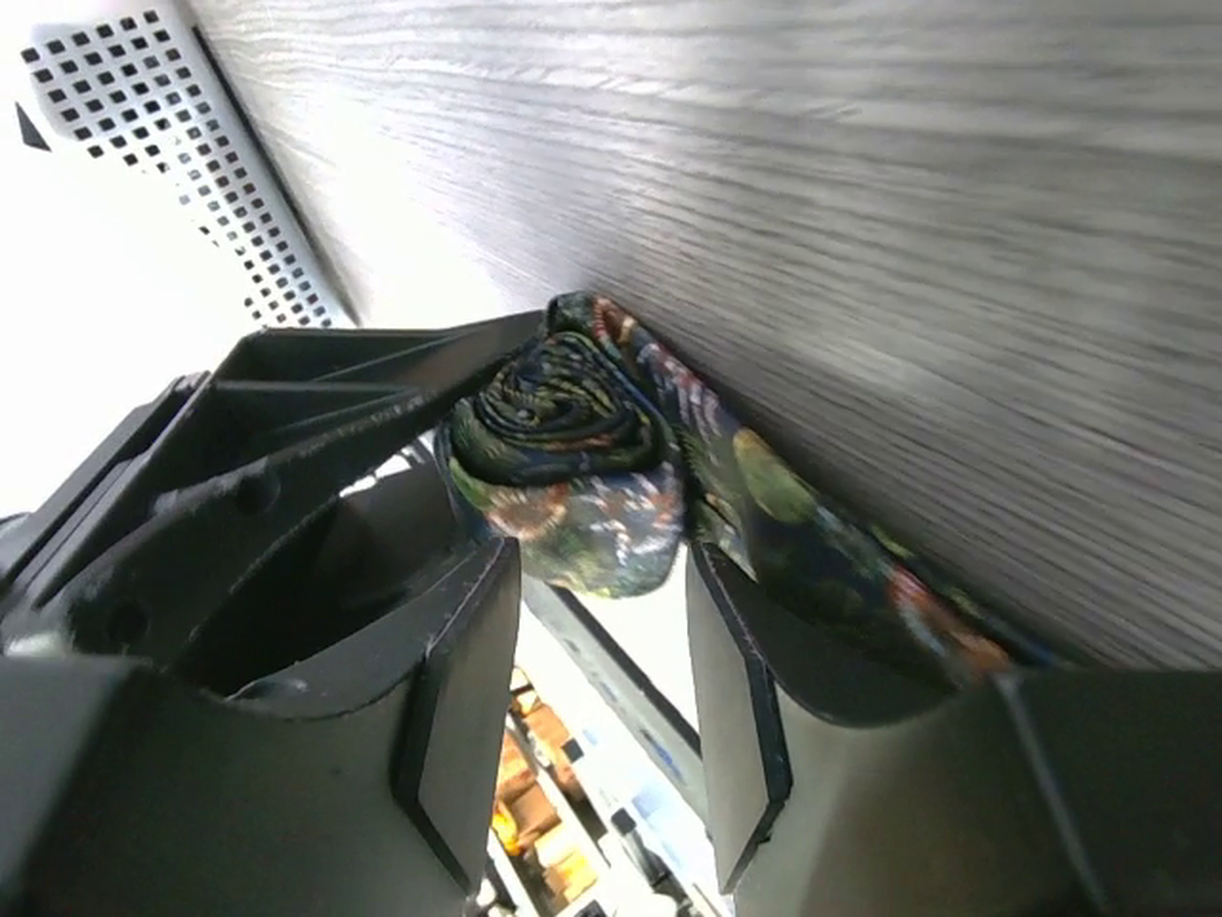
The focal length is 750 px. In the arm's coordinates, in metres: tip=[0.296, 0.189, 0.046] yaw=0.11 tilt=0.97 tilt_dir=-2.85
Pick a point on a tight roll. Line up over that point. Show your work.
Tight roll: pixel (573, 449)
Spot straight below the gripper: (709, 479)
Offset right in the image: about -0.022 m
Offset up in the image: about 0.001 m
Image right, in the arm's axes = (cos(yaw), sin(yaw)) = (cos(0.11), sin(0.11)) = (0.994, 0.110)
Image up, in the arm's axes = (-sin(yaw), cos(yaw)) = (-0.110, 0.994)
Move = offset right * image right + offset up * image up = -0.022 * (0.994, 0.110) + 0.001 * (-0.110, 0.994) = (-0.022, -0.001) m
Target = tip + move = (0.296, 0.189) + (-0.022, -0.001) = (0.274, 0.188) m
Distance to move = sqrt((-0.022)^2 + (-0.001)^2) = 0.022 m
Lined up already (within 0.02 m)? 0.022 >= 0.02, so no
